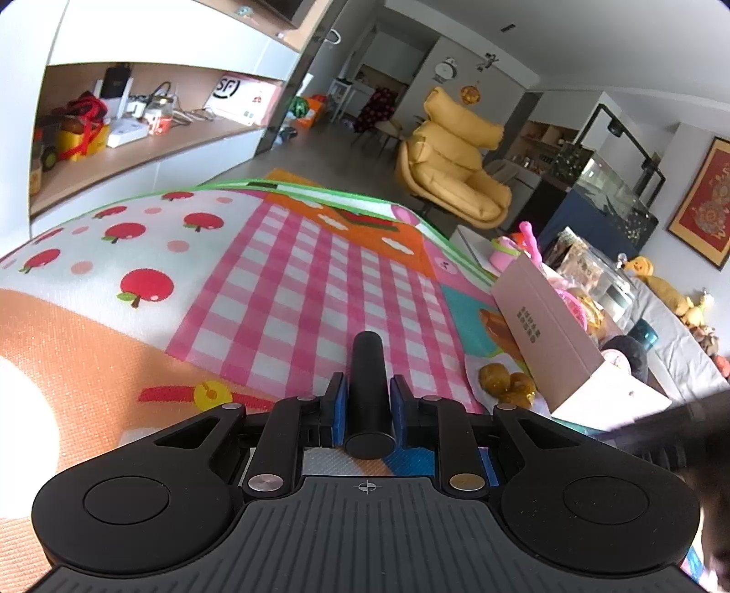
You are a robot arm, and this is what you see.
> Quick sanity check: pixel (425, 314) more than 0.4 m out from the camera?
no
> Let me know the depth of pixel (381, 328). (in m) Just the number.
0.238
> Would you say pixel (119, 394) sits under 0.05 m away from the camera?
no
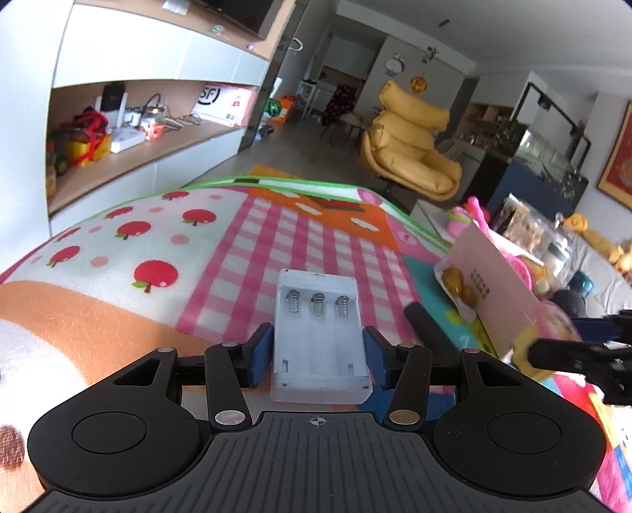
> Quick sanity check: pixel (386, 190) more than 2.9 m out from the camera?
no
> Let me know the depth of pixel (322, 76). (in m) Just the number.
5.147
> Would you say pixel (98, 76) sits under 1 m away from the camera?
yes
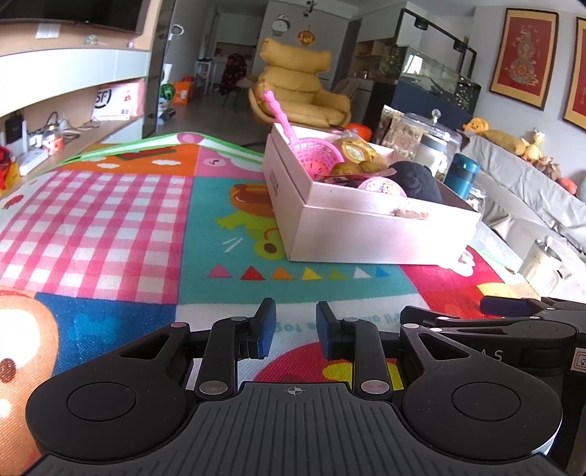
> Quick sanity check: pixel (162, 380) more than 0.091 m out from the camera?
no
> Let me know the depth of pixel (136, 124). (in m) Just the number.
1.655
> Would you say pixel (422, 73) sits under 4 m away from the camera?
yes
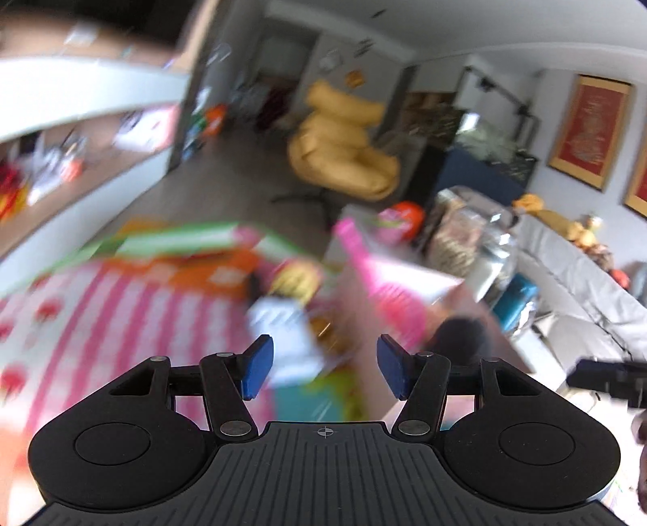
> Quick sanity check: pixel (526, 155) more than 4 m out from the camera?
no
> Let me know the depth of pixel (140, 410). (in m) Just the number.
0.059
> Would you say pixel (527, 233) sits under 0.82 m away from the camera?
no
